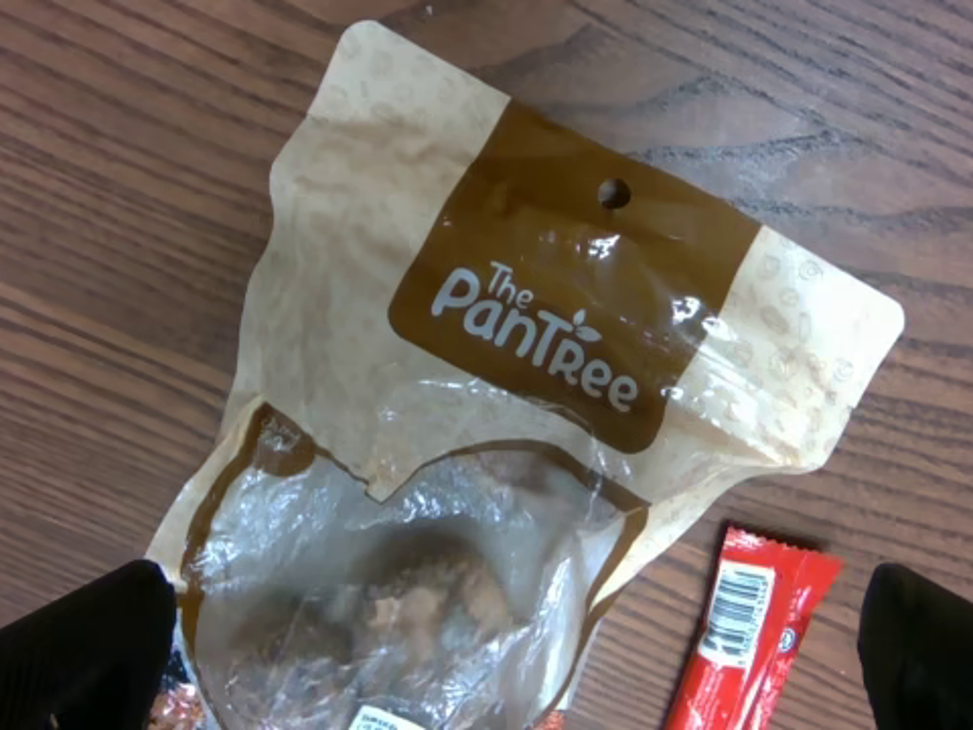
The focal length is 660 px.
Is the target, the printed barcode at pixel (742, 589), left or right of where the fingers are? right
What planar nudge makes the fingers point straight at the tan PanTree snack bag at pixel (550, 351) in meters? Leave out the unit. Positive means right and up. (0.011, 0.007)
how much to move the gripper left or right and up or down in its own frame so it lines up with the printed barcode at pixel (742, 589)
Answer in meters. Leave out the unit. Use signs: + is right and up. (0.068, -0.069)
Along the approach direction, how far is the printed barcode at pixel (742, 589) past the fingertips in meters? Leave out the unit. 0.071
